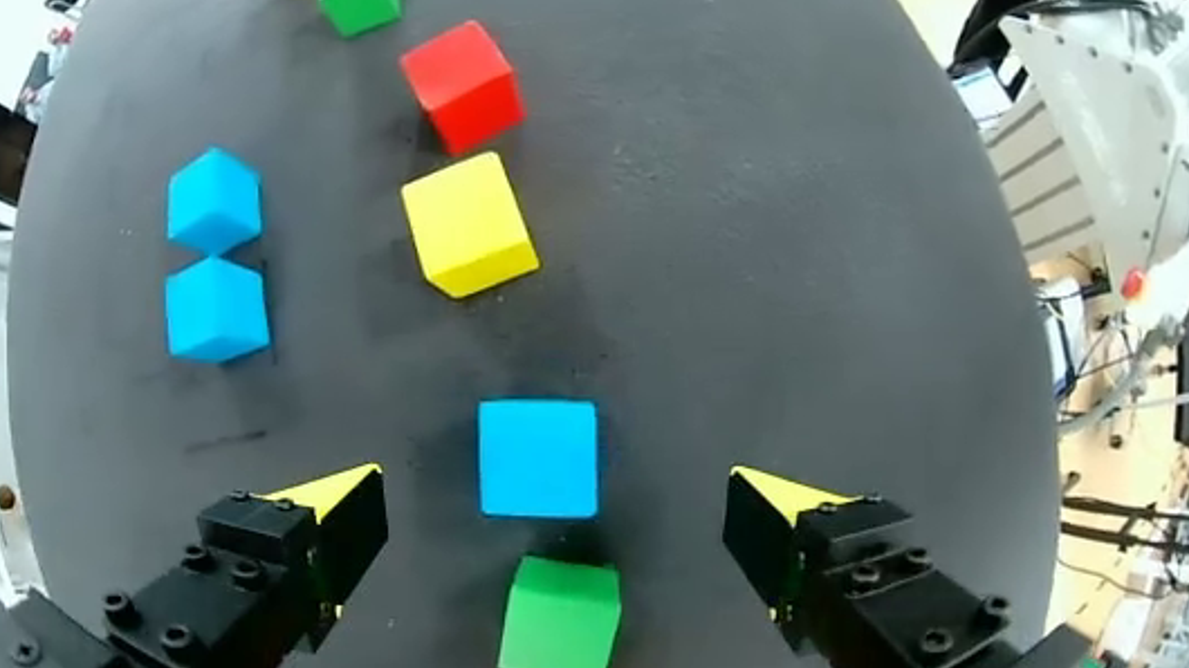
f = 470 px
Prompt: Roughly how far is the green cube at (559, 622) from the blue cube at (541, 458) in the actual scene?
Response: approx. 4.9 centimetres

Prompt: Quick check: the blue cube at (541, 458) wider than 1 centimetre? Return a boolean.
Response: true

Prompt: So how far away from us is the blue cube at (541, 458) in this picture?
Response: approx. 11.7 centimetres

